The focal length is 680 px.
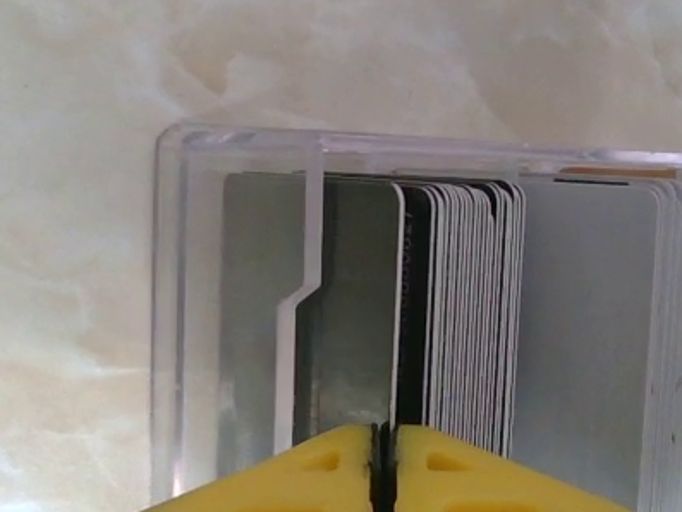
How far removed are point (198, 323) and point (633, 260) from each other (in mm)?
89

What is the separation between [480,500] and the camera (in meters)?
0.072

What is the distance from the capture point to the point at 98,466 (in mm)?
145

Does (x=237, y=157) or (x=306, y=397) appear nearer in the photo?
(x=306, y=397)

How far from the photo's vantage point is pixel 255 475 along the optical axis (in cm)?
7.8

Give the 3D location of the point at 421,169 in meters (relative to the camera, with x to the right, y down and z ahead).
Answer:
(0.020, -0.021, 0.162)

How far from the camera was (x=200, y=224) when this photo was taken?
0.145 meters

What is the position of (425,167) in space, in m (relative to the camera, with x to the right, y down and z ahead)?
(0.020, -0.022, 0.162)

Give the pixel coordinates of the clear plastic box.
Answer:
(177,303)

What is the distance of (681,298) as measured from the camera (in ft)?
0.351

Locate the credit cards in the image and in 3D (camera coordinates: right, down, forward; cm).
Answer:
(459, 303), at (1.8, 0.7, 10.0)

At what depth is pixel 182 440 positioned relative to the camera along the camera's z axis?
0.494 ft

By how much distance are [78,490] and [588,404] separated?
10.2 cm

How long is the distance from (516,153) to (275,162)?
6.4cm

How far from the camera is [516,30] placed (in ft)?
0.545

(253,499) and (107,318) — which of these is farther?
(107,318)

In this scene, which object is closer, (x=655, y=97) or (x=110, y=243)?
(x=110, y=243)

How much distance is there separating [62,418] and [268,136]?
7.1 centimetres

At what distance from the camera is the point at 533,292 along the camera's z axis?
4.33 inches
